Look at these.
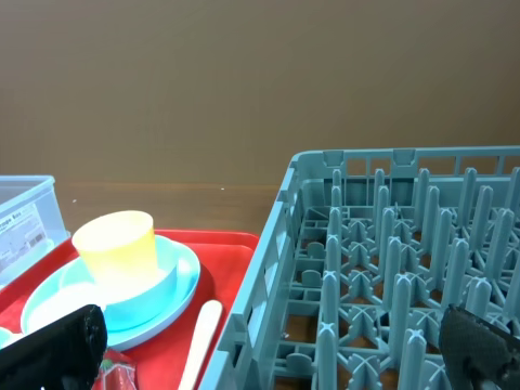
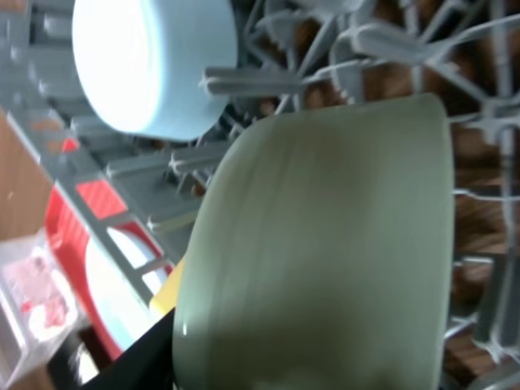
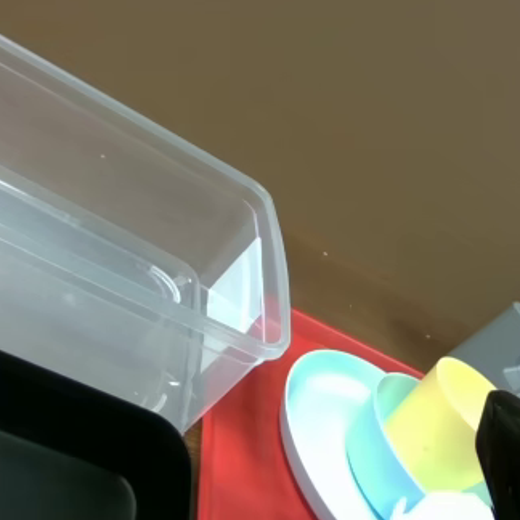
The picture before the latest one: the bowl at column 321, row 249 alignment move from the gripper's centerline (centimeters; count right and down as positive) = (+1.1, -3.3)
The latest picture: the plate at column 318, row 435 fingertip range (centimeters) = 26.8
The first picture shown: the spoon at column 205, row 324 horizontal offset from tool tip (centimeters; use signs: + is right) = -6.7
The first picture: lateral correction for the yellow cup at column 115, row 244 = left
